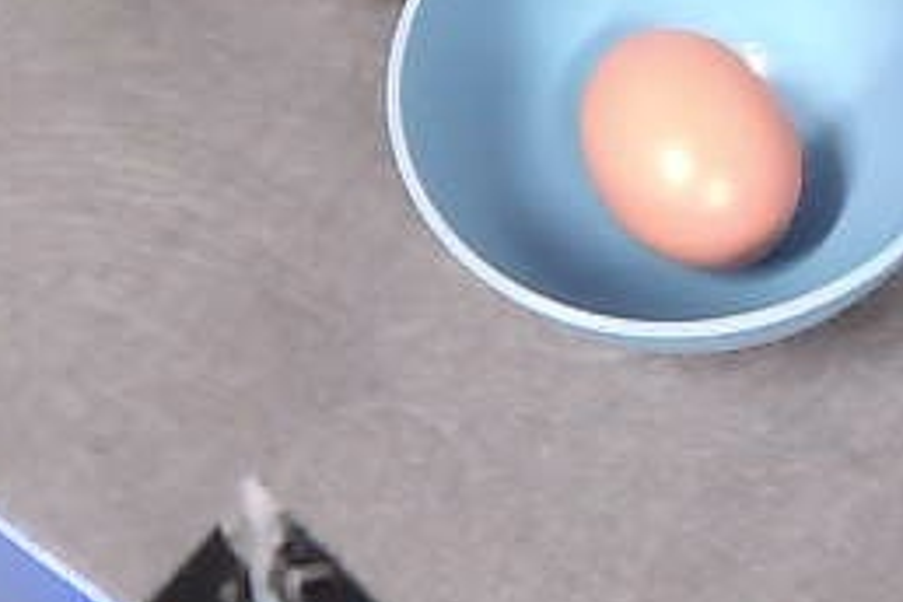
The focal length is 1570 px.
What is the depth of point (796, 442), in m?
0.337
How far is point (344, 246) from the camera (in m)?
0.390
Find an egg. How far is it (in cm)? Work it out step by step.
Position in the image: (684, 145)
Opposite edges: (601, 61), (780, 239)
Size in the image = √((780 − 601)² + (239 − 61)²) = 252 px
Real size ≈ 5.4 cm
Distance from the camera = focal length × real size ÷ size in the image = 1570 × 5.4 ÷ 252 = 33.6 cm
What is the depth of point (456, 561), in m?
0.350
